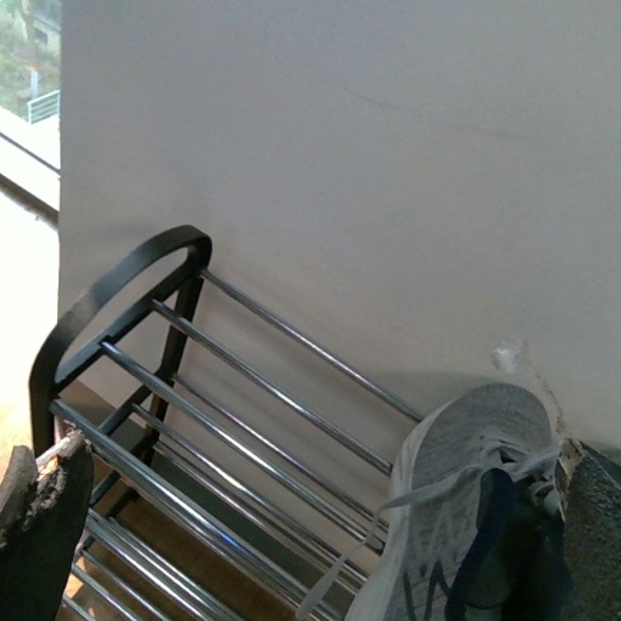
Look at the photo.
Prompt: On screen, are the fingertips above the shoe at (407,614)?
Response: Yes.

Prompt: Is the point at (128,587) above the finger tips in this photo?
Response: No.

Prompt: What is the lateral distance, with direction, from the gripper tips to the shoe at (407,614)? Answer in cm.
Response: I'd say 6.1 centimeters to the right.

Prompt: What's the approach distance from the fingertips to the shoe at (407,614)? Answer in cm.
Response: Close to 9.9 centimeters.

